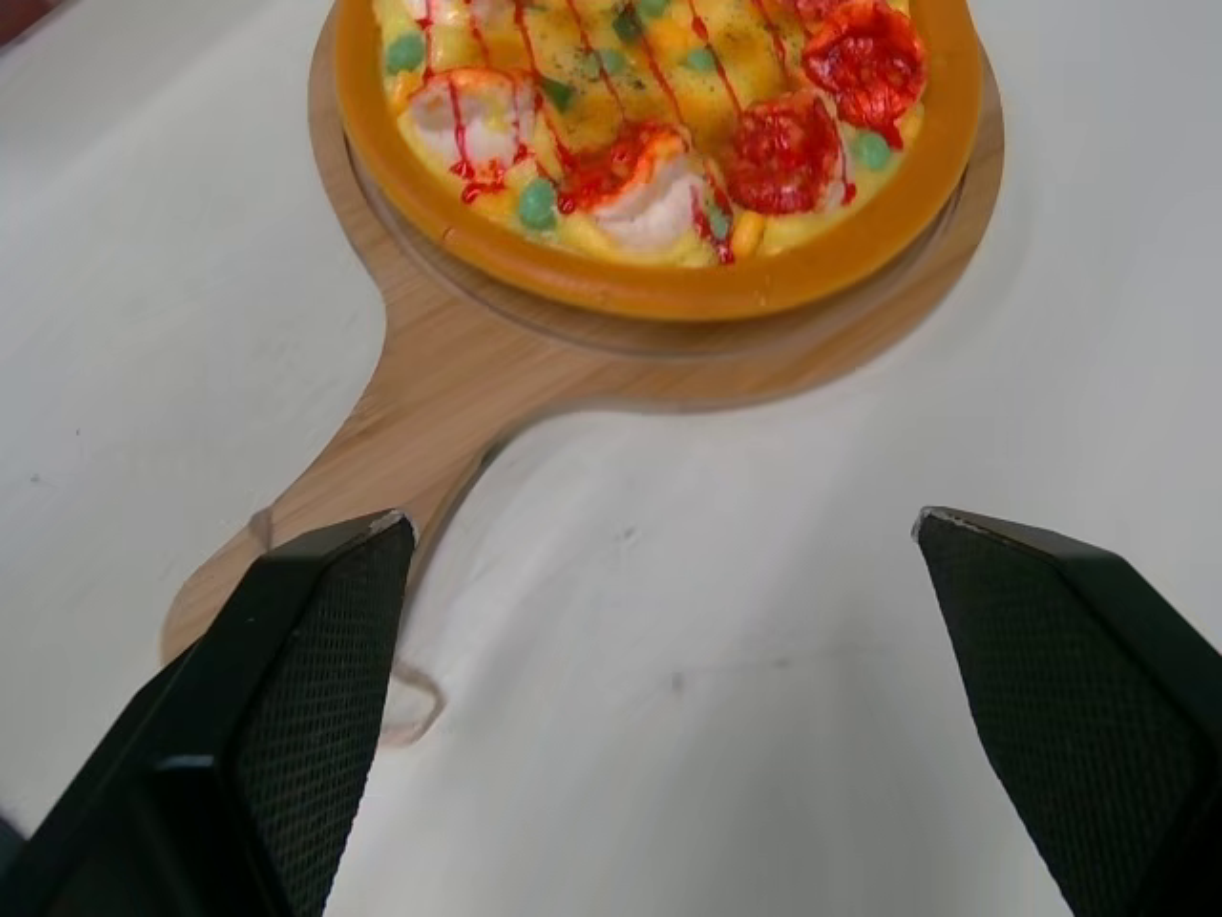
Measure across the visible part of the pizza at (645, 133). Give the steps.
Actual span: about 12.4 cm
Endpoints: (401, 133), (919, 133)
Span in the image = 919 - 401 = 518 px
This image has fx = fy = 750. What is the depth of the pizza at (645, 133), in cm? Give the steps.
Depth = focal length * actual span / span in the image = 750 * 12.4 / 518 = 18.0 cm
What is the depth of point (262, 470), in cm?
17.4
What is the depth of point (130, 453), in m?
0.176
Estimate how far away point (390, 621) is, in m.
0.095
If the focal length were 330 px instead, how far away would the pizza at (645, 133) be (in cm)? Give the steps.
Depth = focal length * actual span / span in the image = 330 * 12.4 / 518 = 7.9 cm
